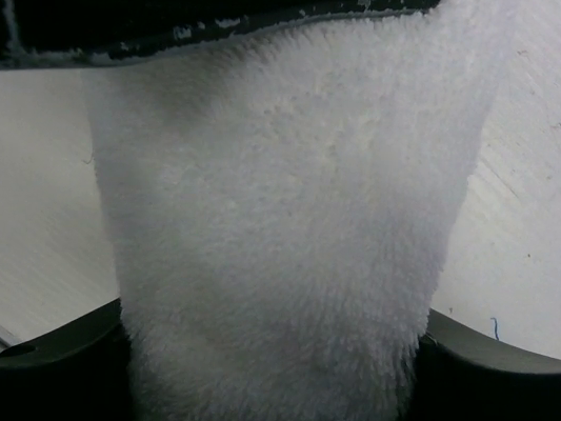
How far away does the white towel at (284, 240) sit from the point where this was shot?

0.082 metres

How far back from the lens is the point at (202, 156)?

0.085 metres

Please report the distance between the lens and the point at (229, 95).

0.085 metres

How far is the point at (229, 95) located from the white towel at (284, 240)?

0.032 metres

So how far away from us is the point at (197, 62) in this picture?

0.084 metres

